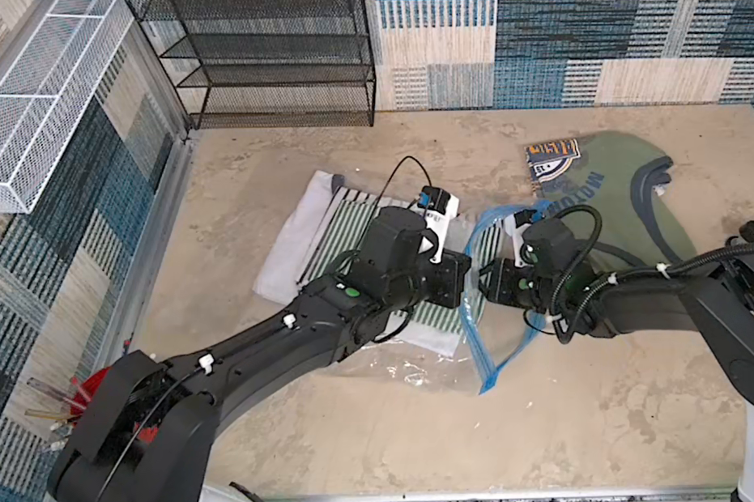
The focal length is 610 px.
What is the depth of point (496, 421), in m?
0.855
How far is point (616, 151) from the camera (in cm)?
111.6
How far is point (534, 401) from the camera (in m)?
0.874
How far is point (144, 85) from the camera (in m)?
1.140
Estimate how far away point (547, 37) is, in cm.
113.9
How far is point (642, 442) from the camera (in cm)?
84.2
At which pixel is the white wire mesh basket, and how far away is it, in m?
(10, 150), 0.725 m
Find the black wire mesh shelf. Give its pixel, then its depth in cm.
(240, 30), 111.6 cm
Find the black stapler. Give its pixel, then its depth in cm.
(751, 236), 98.4 cm
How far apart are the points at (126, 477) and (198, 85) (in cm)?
89.6
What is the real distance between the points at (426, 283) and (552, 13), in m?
0.589
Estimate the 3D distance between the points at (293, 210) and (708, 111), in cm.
84.0
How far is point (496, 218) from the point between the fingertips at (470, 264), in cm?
8.0
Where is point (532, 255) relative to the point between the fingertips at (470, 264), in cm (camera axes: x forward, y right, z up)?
-6.2, 8.0, 2.1
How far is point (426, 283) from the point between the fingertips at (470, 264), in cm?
13.2
